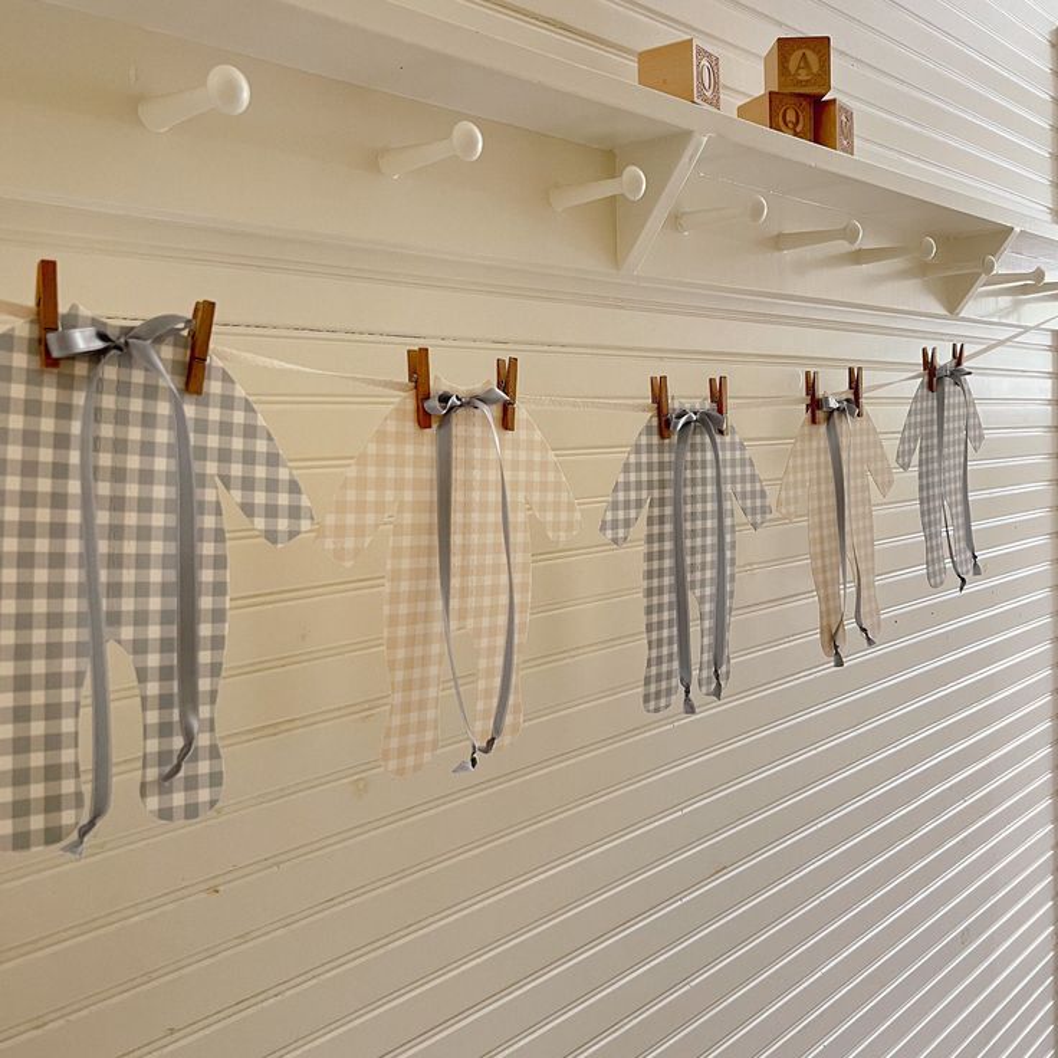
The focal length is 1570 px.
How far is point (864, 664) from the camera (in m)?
1.313
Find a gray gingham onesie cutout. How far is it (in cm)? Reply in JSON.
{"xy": [700, 542], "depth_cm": 96.6}
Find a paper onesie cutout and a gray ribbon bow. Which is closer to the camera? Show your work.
Paper onesie cutout: at (472, 559), depth ≈ 80.8 cm
Gray ribbon bow: at (91, 545), depth ≈ 65.7 cm
Depths: 65.7 < 80.8
Answer: gray ribbon bow
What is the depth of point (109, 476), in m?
0.678
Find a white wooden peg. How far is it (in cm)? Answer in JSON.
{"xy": [199, 99], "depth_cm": 70.5}
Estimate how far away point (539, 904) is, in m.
0.979
